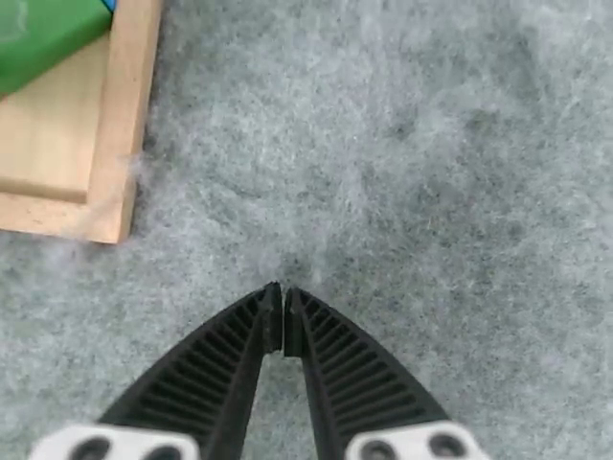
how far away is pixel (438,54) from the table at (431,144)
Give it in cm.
roughly 2.9cm
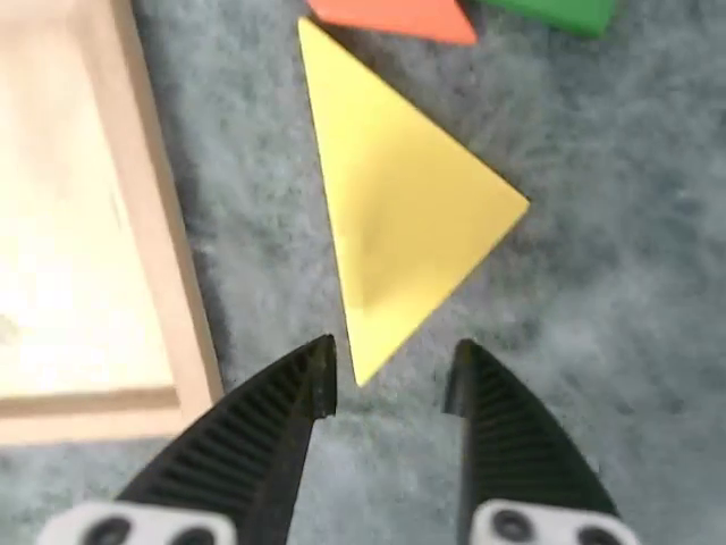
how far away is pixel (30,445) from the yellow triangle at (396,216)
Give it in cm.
roughly 14.3cm
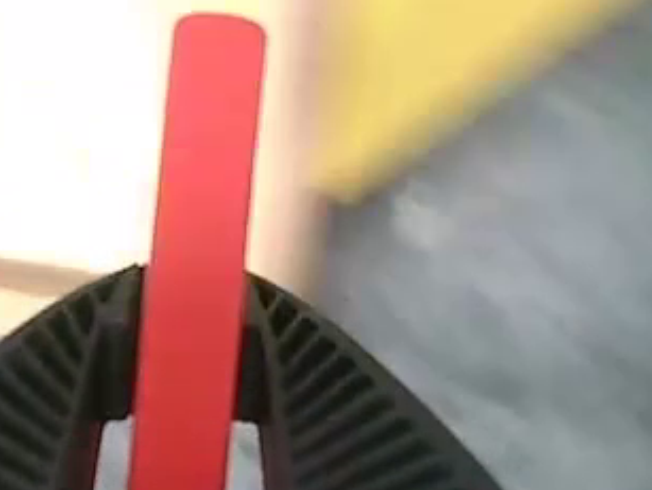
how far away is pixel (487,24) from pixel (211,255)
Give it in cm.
roughly 8.9cm
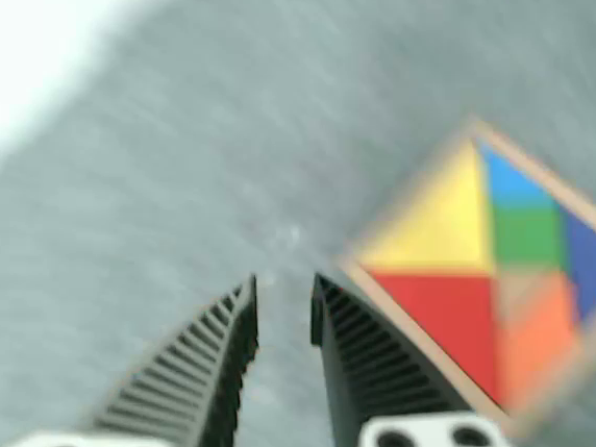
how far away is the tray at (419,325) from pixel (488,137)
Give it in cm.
roughly 11.1cm
